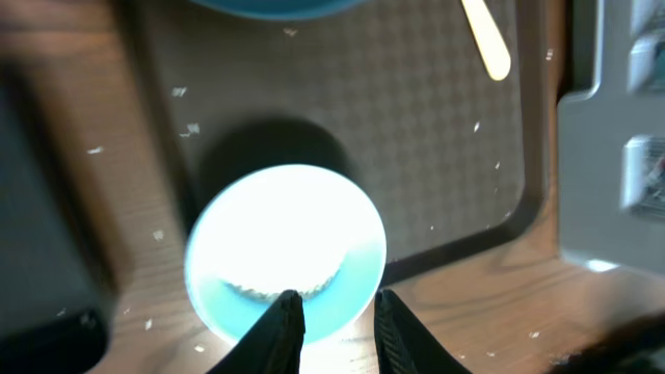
The up/down move of the end effector in its own frame that lines it up with the dark brown serving tray at (354, 92) is 1.1 inches up.
From the end effector fingertips to the small bowl at (230, 312) it is 5.9 inches.
Along where the gripper points, the separation between its tips and the dark brown serving tray at (354, 92) is 7.0 inches.
The dark brown serving tray at (354, 92) lies to the gripper's right.
